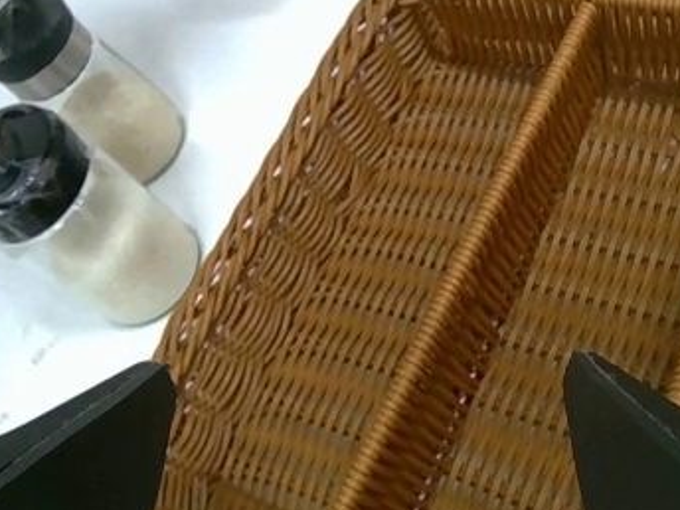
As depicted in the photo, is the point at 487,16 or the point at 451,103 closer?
the point at 487,16

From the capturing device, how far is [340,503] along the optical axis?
24.8 cm

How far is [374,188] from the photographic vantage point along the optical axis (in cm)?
37.4

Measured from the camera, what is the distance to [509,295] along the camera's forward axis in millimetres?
311

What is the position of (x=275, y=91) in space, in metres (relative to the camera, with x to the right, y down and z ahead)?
(-0.036, -0.093, 0.449)

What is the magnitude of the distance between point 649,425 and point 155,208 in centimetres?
31.6

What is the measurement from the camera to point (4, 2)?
0.354 metres

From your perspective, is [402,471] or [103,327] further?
[103,327]

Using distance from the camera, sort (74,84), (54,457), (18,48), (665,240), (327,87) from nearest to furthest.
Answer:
(54,457), (665,240), (327,87), (18,48), (74,84)

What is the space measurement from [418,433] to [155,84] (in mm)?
314

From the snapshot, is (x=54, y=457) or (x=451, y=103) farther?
(x=451, y=103)

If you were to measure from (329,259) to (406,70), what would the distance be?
0.333 feet

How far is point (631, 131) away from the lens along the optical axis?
0.332 meters

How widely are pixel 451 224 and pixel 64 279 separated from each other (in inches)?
6.99

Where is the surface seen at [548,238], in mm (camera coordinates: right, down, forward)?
(89, -7, 325)

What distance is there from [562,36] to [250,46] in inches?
8.20

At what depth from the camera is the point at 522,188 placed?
29.7cm

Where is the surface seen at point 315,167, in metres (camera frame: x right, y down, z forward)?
(-0.010, -0.039, 0.346)

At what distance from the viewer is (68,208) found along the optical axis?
335mm

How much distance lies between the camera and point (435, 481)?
0.958 feet

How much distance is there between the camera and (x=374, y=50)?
14.24 inches

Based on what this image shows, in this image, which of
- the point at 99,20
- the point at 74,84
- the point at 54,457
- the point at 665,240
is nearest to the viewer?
the point at 54,457

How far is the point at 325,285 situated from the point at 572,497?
14.4cm
